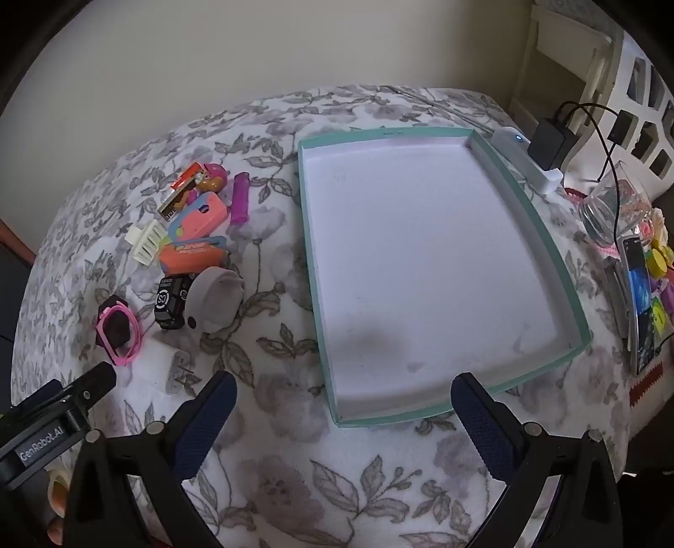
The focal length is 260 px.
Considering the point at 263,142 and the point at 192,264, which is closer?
the point at 192,264

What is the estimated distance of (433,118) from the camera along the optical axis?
310mm

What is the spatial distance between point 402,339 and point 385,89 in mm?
453

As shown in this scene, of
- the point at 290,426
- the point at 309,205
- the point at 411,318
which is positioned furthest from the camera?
the point at 309,205

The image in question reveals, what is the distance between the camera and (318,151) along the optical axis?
275mm

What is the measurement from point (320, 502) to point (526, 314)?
0.232 metres

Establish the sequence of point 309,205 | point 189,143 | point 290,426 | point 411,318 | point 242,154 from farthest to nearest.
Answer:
point 189,143 → point 242,154 → point 309,205 → point 411,318 → point 290,426

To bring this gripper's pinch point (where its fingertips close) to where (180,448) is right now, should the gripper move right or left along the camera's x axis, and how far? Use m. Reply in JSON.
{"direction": "left", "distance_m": 0.051}

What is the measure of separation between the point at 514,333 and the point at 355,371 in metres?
0.139

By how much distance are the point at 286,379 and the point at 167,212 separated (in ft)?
0.855

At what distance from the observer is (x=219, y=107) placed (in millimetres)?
391

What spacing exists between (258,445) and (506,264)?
0.268 metres

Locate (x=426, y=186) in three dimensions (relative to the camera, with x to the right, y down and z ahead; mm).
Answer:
(91, -119, 251)

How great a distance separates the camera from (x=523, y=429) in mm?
61

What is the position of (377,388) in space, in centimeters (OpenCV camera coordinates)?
(2.6, 6.7, 18.1)

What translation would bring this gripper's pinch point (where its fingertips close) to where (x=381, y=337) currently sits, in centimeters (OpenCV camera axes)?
(2.9, -0.6, 6.6)

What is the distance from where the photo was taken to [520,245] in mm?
215

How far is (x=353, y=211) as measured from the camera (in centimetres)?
24.3

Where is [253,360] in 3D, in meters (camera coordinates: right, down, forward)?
(-0.072, 0.052, 0.199)

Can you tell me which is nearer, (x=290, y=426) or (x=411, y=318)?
(x=290, y=426)

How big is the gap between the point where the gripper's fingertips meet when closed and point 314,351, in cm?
7.3

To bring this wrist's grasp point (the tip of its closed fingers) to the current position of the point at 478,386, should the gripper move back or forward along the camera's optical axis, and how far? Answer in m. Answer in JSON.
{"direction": "back", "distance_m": 0.043}

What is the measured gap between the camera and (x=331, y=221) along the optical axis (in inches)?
9.48

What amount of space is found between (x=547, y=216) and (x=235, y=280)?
14.09 inches

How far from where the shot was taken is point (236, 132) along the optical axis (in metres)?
0.335

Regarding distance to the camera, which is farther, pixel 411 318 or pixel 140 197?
pixel 140 197

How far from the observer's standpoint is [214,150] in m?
0.319
